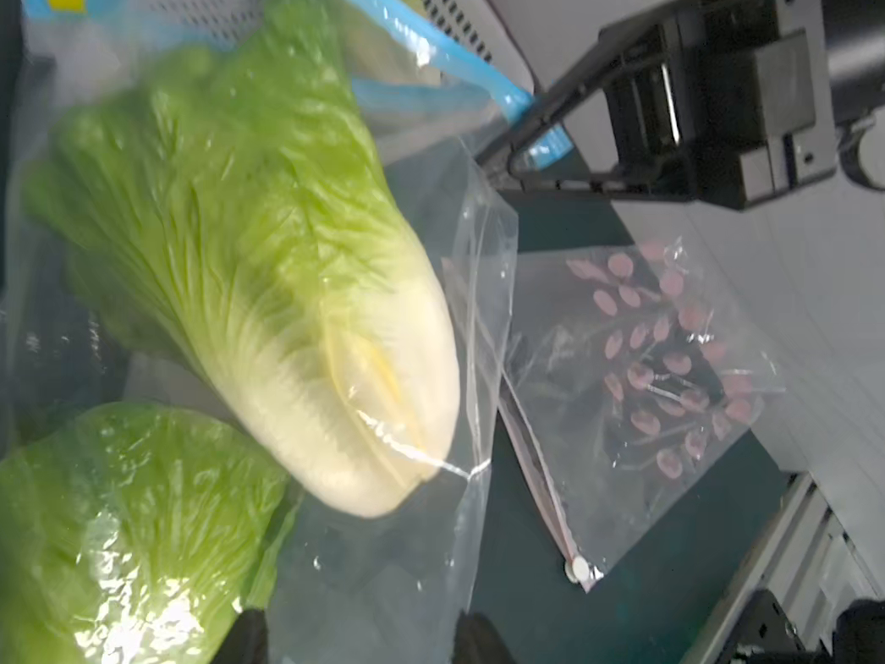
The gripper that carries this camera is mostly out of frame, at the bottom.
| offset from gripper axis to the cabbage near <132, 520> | Left: 6.0 cm, then down: 2.1 cm. |
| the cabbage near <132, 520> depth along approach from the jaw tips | 4.8 cm. |
